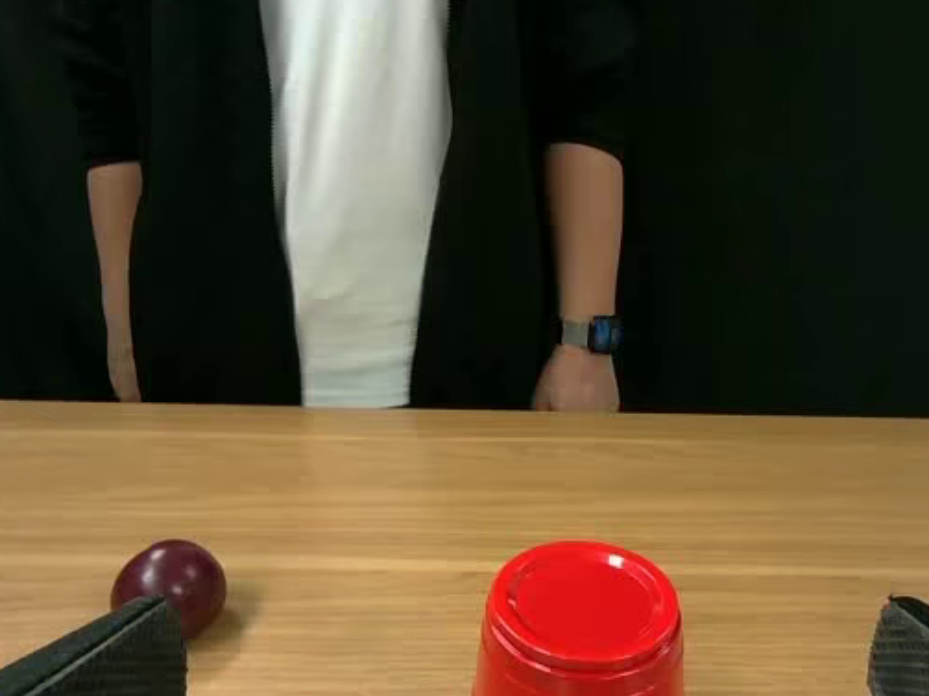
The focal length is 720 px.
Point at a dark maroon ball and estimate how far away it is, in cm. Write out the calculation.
Position in the image: (180, 571)
Endpoints: (126, 564), (222, 604)
Span in pixels = sqrt((222 - 126)**2 + (604 - 564)**2) = 104 px
Actual span ~ 5.2 cm
Distance = focal length * actual span / span in pixels = 720 * 5.2 / 104 = 36.0 cm
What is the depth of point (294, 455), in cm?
56.8
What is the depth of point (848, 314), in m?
0.826
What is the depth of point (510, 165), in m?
0.625
